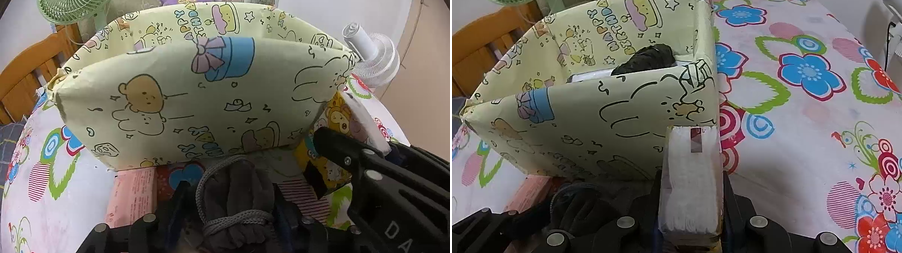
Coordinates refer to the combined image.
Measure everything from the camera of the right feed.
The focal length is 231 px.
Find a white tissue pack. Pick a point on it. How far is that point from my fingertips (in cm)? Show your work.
Where the fingertips would meet: pixel (692, 183), depth ≈ 12.9 cm
White tissue pack: pixel (692, 185), depth ≈ 8.8 cm
Ahead = object depth - fingertip depth = 8.8 - 12.9 = -4.1 cm
Right of the fingertips ≈ 0.0 cm
Down from the fingertips ≈ -1.0 cm
Straight-line distance = √(ahead² + right² + down²) = √((-4.1)² + 0.0² + (-1.0)²) = 4.2 cm
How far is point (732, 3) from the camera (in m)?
0.386
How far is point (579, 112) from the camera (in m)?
0.108
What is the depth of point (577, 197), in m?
0.132
